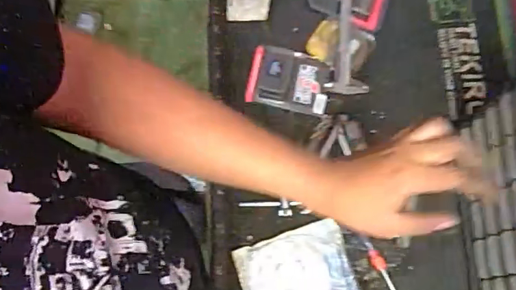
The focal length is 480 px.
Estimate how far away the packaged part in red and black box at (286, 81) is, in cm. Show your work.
Edges: (246, 80), (328, 97)
Actual span ~ 13.7 cm
Span in the image = sqrt((328 - 246)**2 + (97 - 80)**2) = 84 px
Distance from the camera = focal length * actual span / span in the image = 480 * 13.7 / 84 = 78.3 cm
